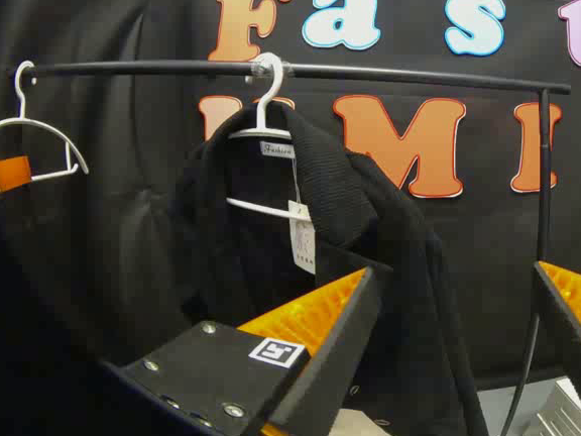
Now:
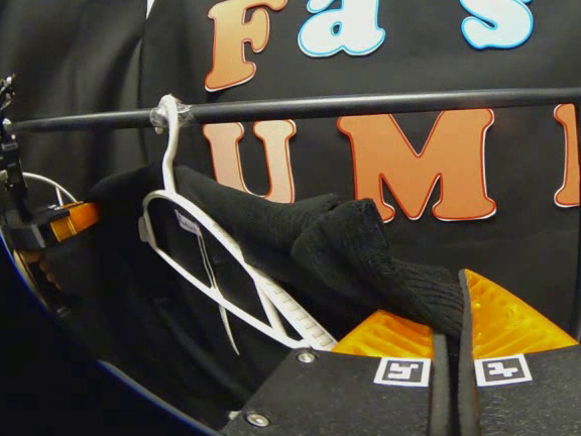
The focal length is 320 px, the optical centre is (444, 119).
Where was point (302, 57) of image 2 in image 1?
[304, 45]
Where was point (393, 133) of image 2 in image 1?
[381, 118]
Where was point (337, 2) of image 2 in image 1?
[340, 1]
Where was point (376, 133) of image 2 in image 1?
[366, 116]
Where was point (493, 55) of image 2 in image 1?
[469, 60]
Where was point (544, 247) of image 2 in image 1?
[500, 225]
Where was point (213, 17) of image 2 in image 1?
[221, 0]
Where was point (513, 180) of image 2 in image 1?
[477, 166]
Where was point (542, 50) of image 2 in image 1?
[509, 60]
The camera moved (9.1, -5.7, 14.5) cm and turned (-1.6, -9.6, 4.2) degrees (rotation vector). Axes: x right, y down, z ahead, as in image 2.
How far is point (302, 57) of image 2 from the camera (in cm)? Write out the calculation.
Same point in image 1: (304, 45)
Lens distortion: too large to triangulate
Depth: about 77.2 cm
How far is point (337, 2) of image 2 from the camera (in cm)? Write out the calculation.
Same point in image 1: (340, 1)
Lens distortion: too large to triangulate
Depth: about 78.7 cm
